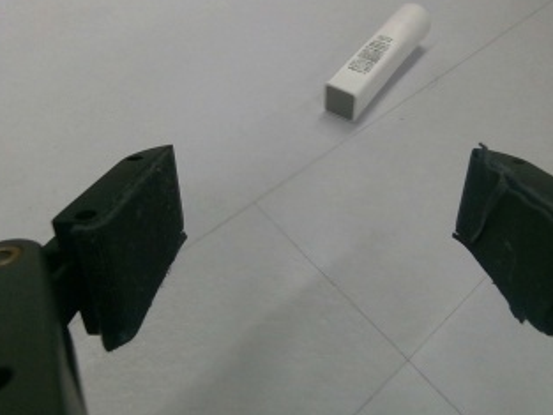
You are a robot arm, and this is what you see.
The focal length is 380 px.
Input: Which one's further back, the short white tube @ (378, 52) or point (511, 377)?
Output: short white tube @ (378, 52)
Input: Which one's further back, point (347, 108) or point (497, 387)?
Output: point (347, 108)
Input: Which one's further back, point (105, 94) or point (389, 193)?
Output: point (105, 94)
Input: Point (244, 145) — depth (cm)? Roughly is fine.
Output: 20
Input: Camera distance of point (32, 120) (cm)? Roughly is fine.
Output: 22
